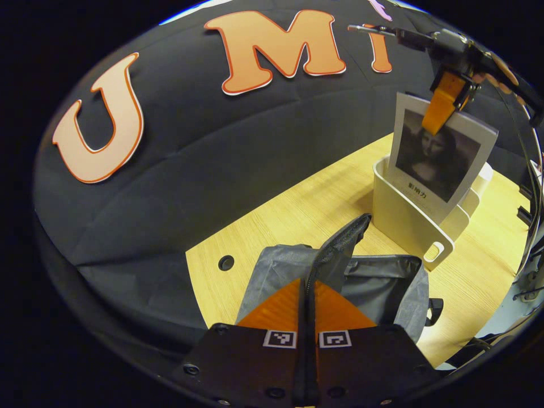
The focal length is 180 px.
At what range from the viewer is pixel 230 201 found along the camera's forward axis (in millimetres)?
537

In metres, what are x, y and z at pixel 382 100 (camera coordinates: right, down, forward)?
(0.426, -0.496, 0.527)

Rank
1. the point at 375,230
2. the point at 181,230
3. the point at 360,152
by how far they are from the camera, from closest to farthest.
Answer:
the point at 375,230 → the point at 181,230 → the point at 360,152

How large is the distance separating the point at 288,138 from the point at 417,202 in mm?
383

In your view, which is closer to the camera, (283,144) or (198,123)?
(198,123)

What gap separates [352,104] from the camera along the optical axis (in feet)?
1.619

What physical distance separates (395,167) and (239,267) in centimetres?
47.4

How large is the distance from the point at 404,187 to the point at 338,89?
40.1cm

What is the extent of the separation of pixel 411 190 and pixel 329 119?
0.370 meters

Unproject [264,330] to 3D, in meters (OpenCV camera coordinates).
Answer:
(-0.007, 0.068, 0.067)

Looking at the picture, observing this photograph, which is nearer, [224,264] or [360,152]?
[224,264]

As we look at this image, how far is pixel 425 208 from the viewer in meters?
0.260

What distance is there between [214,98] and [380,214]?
0.480m

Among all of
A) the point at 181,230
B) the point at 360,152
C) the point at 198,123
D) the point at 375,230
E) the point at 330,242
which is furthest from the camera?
the point at 360,152

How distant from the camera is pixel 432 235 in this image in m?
0.230

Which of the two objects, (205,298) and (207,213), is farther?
(207,213)

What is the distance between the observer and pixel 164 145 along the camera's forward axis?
1.083 feet

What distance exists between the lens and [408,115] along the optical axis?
188 mm

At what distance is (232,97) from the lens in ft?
1.084

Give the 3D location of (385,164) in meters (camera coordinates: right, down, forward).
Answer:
(0.237, -0.100, 0.321)

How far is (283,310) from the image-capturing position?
3.63 inches

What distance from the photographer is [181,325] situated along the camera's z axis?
1.713 feet

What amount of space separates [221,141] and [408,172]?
1.340 ft
